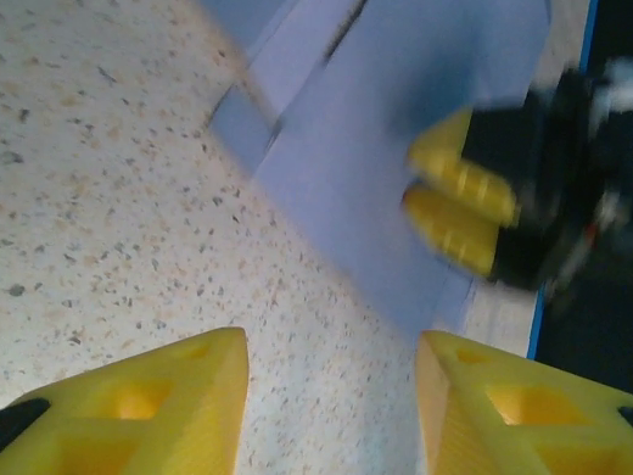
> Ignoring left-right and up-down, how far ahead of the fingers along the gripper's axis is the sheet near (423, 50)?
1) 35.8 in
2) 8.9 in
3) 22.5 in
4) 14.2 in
2
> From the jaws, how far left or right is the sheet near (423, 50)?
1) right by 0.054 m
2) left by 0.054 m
1
